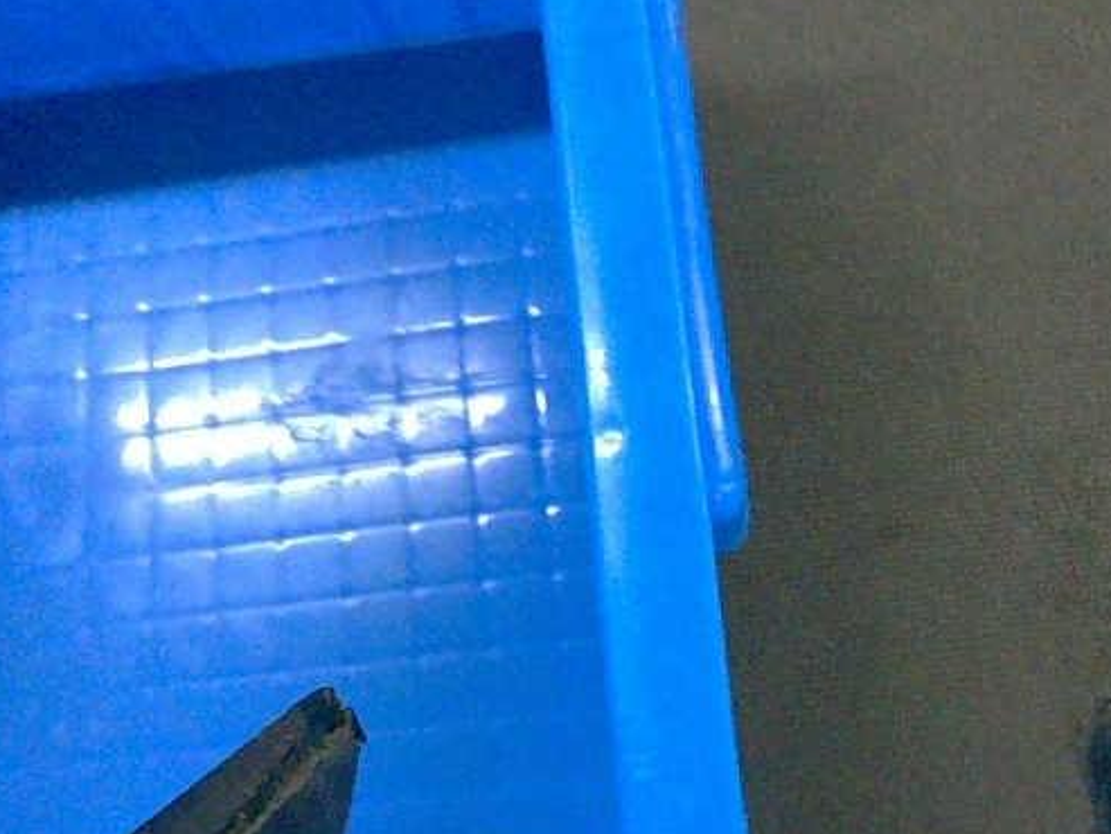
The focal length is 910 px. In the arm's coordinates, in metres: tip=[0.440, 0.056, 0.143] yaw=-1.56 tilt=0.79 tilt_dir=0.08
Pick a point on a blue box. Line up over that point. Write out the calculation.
Blue box: at (314, 359)
Going straight down, the gripper lands at: (718, 716)
Offset right in the image ≈ -0.131 m
Offset up in the image ≈ 0.119 m
Image right, in the arm's axes = (cos(yaw), sin(yaw)) = (cos(-1.56), sin(-1.56)) = (0.011, -1.000)
Image up, in the arm's axes = (-sin(yaw), cos(yaw)) = (1.000, 0.011)
Move = offset right · image right + offset up · image up = -0.131 · (0.011, -1.000) + 0.119 · (1.000, 0.011) = (0.118, 0.132) m
New position = tip + move = (0.440, 0.056) + (0.118, 0.132) = (0.558, 0.188) m
Distance to move = √(0.118² + 0.132²) = 0.177 m
Lined up to begin with (within 0.02 m)? 0.177 ≥ 0.02, so no
